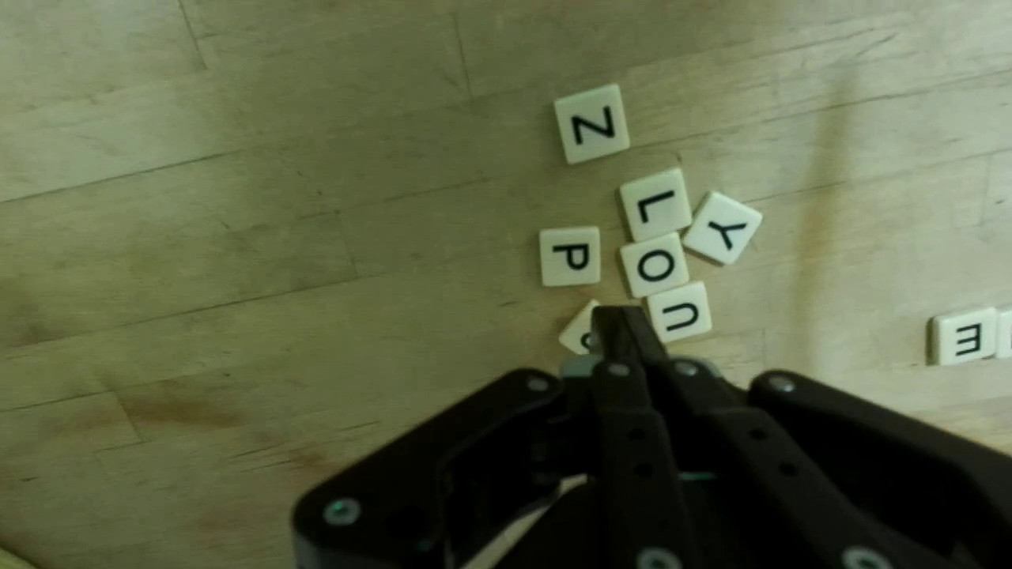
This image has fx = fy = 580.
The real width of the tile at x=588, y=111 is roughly 1.9 centimetres.
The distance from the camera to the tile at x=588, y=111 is 16.5 centimetres.
